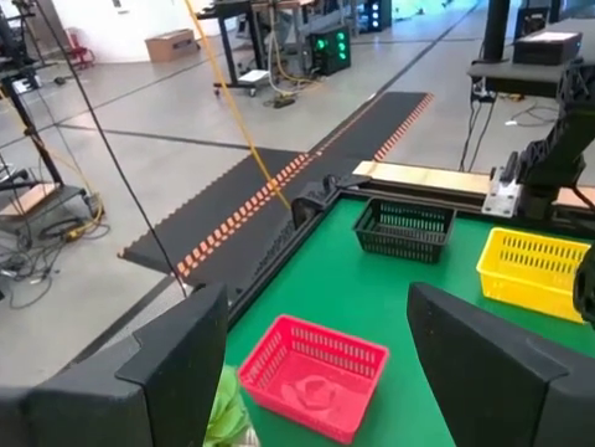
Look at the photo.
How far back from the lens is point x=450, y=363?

Estimated at 8.3 centimeters.

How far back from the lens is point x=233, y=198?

Estimated at 274.5 centimeters.

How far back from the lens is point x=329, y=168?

Estimated at 289.7 centimeters.

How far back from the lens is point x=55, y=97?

Estimated at 545.0 centimeters.

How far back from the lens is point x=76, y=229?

Estimated at 269.8 centimeters.

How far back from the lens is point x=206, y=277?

Estimated at 209.3 centimeters.

